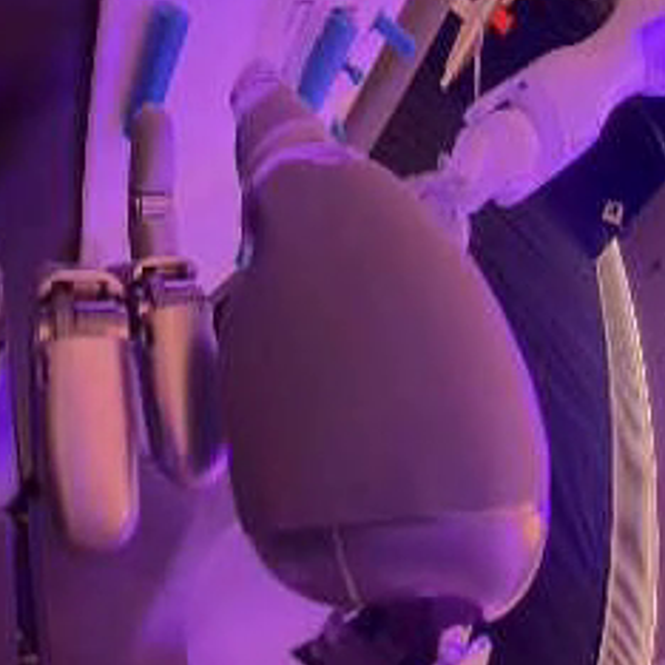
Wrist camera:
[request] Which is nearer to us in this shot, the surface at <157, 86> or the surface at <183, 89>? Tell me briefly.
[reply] The surface at <157, 86> is closest.
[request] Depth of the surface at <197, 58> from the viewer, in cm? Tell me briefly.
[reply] 15.3 cm or so.
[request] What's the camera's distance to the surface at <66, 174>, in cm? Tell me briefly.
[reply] The camera is 13.1 cm from the surface at <66, 174>.
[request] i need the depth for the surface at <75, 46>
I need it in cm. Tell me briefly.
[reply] It's roughly 9.4 cm from the lens.
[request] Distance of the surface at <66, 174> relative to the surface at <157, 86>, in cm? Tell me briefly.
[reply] It comes to 5.5 cm.
